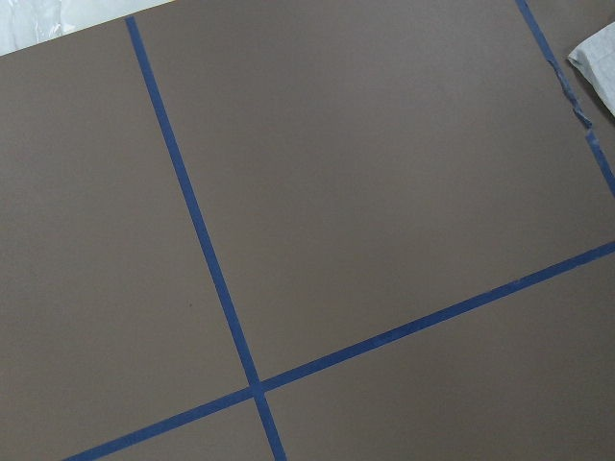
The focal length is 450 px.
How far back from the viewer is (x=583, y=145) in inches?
18.03

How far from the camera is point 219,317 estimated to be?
41.8cm

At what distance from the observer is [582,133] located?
0.460 meters

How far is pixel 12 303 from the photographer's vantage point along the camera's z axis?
0.415m

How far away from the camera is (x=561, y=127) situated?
461mm

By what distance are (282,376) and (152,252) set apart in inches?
6.66

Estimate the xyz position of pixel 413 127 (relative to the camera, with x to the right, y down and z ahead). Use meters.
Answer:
(0.108, -0.108, 0.456)

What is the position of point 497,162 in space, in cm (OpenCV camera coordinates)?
(19.1, -7.1, 45.2)

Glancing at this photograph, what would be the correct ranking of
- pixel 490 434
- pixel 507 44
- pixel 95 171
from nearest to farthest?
pixel 490 434
pixel 95 171
pixel 507 44

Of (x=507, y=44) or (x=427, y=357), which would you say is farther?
(x=507, y=44)

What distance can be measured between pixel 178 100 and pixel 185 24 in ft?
0.280

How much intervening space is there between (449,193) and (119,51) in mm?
367

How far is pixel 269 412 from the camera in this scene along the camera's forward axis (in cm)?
40.5

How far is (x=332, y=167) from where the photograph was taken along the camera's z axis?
446 millimetres

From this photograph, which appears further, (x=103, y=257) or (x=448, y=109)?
(x=448, y=109)

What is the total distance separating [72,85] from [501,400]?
1.701 ft

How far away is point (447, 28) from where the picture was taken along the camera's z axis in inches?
18.77

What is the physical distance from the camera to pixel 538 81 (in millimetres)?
469

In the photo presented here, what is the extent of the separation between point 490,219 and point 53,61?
0.471 m

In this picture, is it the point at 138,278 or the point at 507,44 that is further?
the point at 507,44

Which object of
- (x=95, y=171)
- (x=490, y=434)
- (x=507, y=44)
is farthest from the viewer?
(x=507, y=44)

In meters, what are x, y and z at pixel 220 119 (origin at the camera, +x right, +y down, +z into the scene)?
(-0.088, -0.115, 0.452)

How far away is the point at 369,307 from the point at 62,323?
0.286 metres
